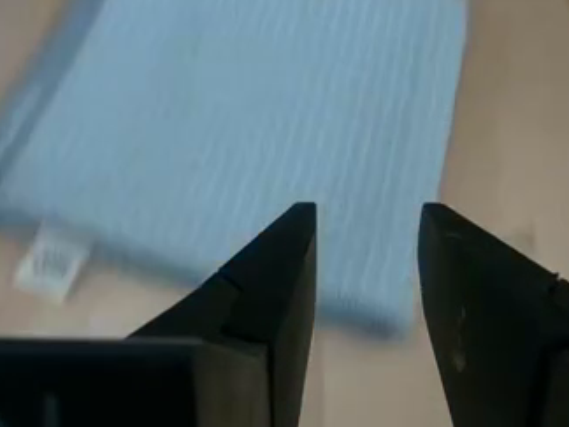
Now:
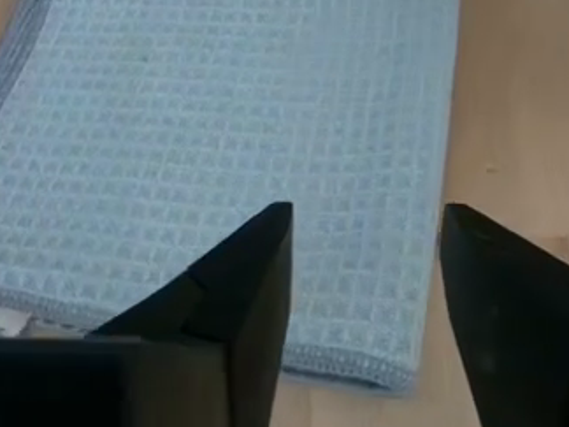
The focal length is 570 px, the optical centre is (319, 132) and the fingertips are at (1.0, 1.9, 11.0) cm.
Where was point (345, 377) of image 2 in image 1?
[350, 323]
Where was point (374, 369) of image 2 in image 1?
[373, 318]
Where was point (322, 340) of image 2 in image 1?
[335, 293]
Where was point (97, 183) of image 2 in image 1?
[154, 149]
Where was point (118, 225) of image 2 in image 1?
[172, 185]
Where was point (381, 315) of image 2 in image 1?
[384, 278]
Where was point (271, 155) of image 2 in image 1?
[302, 147]
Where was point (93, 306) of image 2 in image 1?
[151, 245]
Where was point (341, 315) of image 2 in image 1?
[352, 276]
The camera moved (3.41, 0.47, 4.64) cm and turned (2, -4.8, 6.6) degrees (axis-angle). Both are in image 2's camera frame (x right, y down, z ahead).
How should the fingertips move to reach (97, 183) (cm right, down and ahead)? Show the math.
Same point in image 1: (154, 149)
Lens distortion: small
Corrected for the turn = (154, 149) rotated by (-2, 4.8, -6.6) degrees = (208, 184)
Shift in x = 208 - 97 = 111 px
Pixels from centre = 208 - 319 = -111 px
Depth = (focal length · move right - pixels from centre · move ahead) / shift = (570 · 3.41 - (-111) · 4.64) / 111 = (1943.7 - (-515.04)) / 111 = 2458.74 / 111 = 22.2 cm
Right of the camera = (x - centre x) · depth / focal length = (97 - 319) · 22.2 / 570 = -8.6 cm
Down from the camera = (y - centre y) · depth / focal length = (183 - 132) · 22.2 / 570 = 2.0 cm
Offset = (right, down, depth) - fingertips = (-8.6, 2.0, 22.2) - (1.0, 1.9, 11.0) = (-9.6, 0.1, 11.2) cm
Between the fingers? no
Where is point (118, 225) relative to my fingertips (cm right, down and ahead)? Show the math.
Same point in image 1: (172, 185)
Lens distortion: small
Corrected for the turn = (172, 185) rotated by (-2, 4.8, -6.6) degrees = (229, 218)
Shift in x = 229 - 118 = 111 px
Pixels from centre = 229 - 319 = -90 px
Depth = (focal length · move right - pixels from centre · move ahead) / shift = (570 · 3.41 - (-90) · 4.64) / 111 = (1943.7 - (-417.6)) / 111 = 2361.3 / 111 = 21.3 cm
Right of the camera = (x - centre x) · depth / focal length = (118 - 319) · 21.3 / 570 = -7.5 cm
Down from the camera = (y - centre y) · depth / focal length = (225 - 132) · 21.3 / 570 = 3.5 cm
Offset = (right, down, depth) - fingertips = (-7.5, 3.5, 21.3) - (1.0, 1.9, 11.0) = (-8.5, 1.6, 10.3) cm
Between the fingers? no
